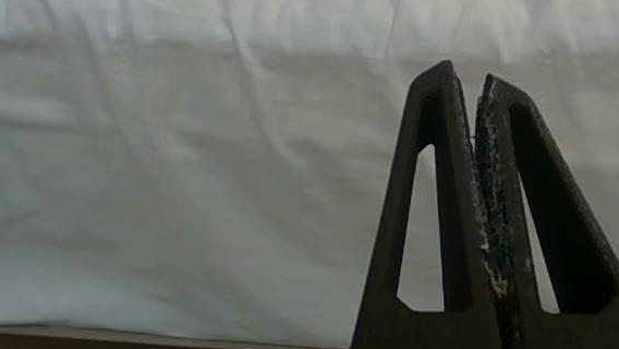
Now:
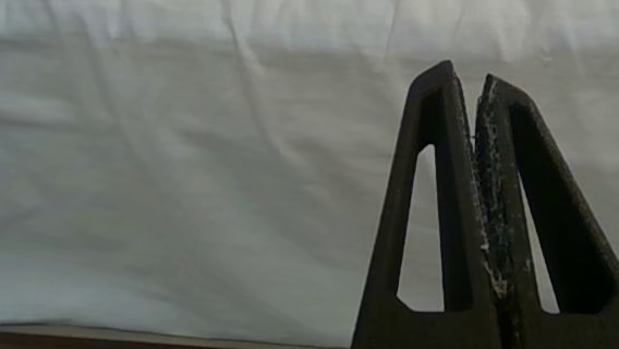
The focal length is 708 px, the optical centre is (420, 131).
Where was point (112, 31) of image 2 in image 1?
[112, 32]
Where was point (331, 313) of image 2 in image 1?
[330, 314]
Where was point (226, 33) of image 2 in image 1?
[225, 34]
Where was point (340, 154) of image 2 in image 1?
[339, 155]
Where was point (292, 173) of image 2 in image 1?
[291, 175]
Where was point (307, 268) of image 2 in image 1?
[306, 270]
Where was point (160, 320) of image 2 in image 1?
[159, 321]
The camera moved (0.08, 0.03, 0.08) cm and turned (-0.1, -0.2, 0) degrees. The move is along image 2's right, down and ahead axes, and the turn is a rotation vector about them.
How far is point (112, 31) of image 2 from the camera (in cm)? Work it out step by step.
Same point in image 1: (112, 32)
Lens distortion: small
Without the rotation = (112, 32) rotated by (0.1, 0.2, 0) degrees = (115, 31)
Disparity in x = 115 - 112 = 3 px, too small to triangulate
Depth by eye ≈ 33.6 cm
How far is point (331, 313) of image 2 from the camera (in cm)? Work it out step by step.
Same point in image 1: (330, 314)
Lens distortion: small
Without the rotation = (330, 314) rotated by (0.1, 0.2, 0) degrees = (333, 313)
Disparity in x = 333 - 331 = 2 px, too small to triangulate
Depth by eye ≈ 41.6 cm
